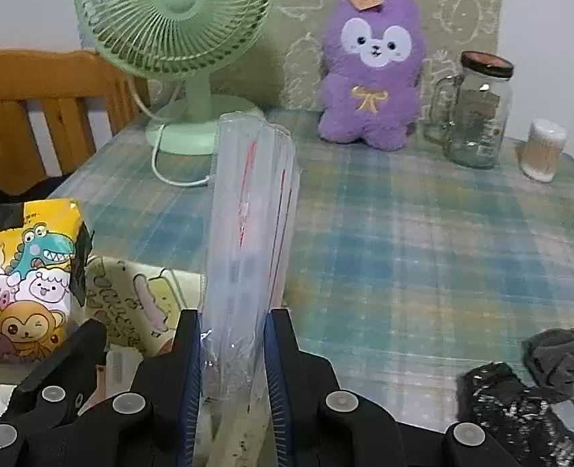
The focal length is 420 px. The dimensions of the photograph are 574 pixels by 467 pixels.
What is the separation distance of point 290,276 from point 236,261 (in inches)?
9.11

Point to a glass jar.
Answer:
(479,111)

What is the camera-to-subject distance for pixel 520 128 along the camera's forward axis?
0.57 metres

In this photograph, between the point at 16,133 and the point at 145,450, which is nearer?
the point at 145,450

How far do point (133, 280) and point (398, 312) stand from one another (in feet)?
0.68

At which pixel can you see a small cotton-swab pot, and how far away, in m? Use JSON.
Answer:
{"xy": [543, 152], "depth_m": 0.468}

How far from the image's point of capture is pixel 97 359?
0.418ft

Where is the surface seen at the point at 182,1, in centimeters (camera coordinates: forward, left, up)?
(35.7, 9.8, 22.9)

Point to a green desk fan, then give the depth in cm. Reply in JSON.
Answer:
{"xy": [179, 17], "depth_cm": 37.0}

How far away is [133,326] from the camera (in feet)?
0.79

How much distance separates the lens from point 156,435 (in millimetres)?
71

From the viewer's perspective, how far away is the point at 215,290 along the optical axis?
0.12 metres

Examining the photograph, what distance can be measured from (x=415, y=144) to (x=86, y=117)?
1.906 ft

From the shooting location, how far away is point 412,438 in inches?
2.99

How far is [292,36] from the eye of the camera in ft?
1.85

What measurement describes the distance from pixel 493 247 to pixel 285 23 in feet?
1.36

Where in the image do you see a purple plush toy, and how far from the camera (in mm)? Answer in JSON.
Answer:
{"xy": [371, 71], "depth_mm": 482}

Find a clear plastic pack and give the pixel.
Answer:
(250, 240)

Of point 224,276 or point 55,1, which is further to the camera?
point 55,1

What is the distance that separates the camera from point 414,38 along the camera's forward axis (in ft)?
1.57

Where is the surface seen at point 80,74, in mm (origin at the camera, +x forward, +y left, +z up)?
(616, 350, 276)

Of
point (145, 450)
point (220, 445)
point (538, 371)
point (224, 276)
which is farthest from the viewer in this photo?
point (538, 371)
